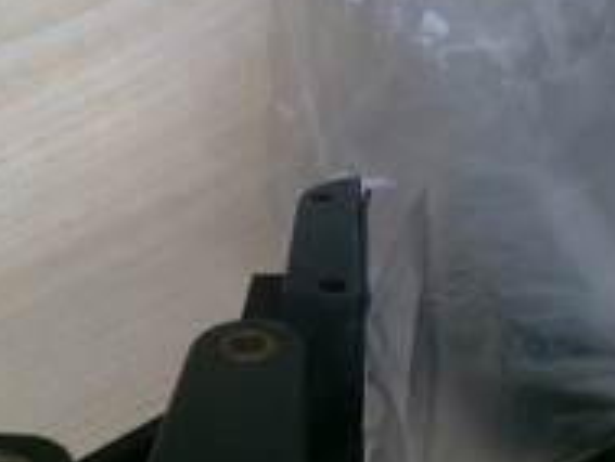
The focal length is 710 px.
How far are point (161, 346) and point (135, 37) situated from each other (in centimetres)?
5.9

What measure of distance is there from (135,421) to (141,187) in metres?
0.043

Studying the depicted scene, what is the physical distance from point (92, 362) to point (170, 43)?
62 millimetres

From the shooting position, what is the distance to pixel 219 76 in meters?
0.138

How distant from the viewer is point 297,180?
129 mm

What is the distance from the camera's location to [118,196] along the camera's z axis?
135 mm

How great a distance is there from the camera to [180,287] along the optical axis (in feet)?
0.439

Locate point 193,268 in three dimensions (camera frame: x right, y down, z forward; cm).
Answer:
(-2.1, 0.7, 13.4)

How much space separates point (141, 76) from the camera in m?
0.137

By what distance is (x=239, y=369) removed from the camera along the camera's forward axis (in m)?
0.073

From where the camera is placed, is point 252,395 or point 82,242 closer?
point 252,395

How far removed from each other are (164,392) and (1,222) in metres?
0.043

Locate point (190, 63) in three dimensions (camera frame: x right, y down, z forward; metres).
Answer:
(-0.022, -0.032, 0.138)

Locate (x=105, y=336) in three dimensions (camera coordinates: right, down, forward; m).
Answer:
(-0.037, 0.019, 0.132)

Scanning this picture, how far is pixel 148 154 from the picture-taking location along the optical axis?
136 mm

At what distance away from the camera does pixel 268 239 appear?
0.135m

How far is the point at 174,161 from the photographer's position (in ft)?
0.446

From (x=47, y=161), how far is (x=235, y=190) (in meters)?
0.035
